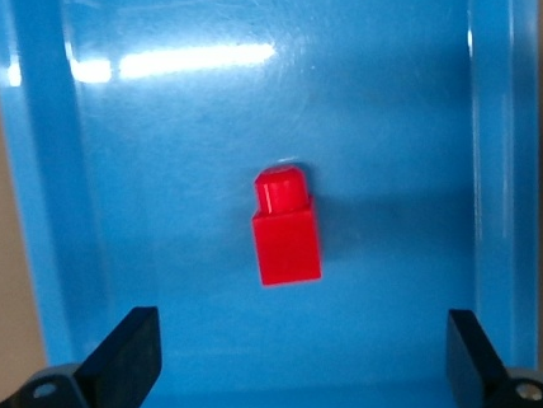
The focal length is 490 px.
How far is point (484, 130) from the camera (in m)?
0.266
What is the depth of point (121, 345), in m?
0.126
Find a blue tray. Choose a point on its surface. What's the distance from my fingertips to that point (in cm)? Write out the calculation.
Where the fingertips would meet: pixel (302, 339), depth ≈ 16.4 cm
Blue tray: pixel (241, 8), depth ≈ 25.9 cm
Ahead = object depth − fingertip depth = 25.9 − 16.4 = 9.5 cm
Right of the fingertips ≈ -3.8 cm
Down from the fingertips ≈ -13.8 cm
Straight-line distance = √(ahead² + right² + down²) = √(9.5² + (-3.8)² + (-13.8)²) = 17.2 cm
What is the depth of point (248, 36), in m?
0.262
